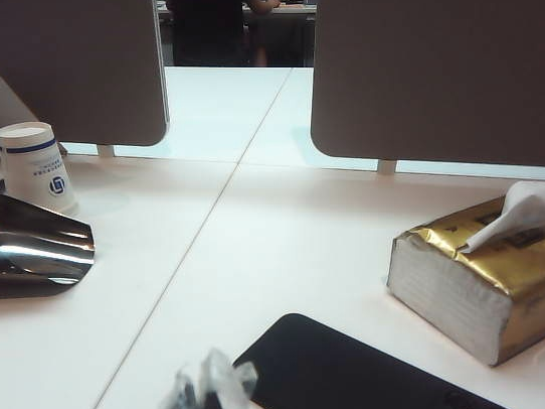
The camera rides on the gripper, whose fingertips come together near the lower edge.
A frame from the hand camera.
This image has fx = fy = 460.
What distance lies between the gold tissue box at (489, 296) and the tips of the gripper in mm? 258 millimeters
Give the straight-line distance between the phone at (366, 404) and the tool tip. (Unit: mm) 205 millimeters
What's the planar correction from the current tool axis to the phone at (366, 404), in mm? right: 81 millimeters, down: 145 millimeters
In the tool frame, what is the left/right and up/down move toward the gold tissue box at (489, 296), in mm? right: 165 millimeters, down: 104 millimeters
